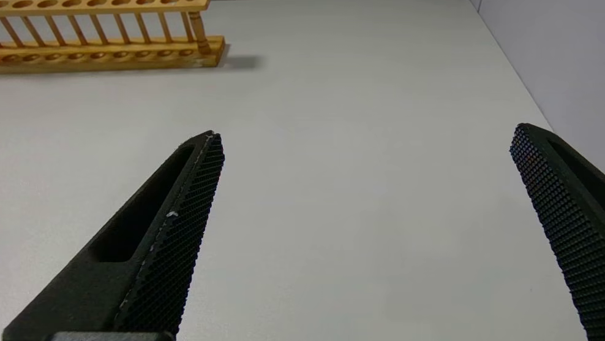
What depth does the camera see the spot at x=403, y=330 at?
0.234 m

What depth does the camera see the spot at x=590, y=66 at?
0.326 m

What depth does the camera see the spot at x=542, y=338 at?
0.223 m

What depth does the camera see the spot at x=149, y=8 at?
0.485 m

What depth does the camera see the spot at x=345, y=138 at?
0.386 m

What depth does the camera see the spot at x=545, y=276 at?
0.257 m

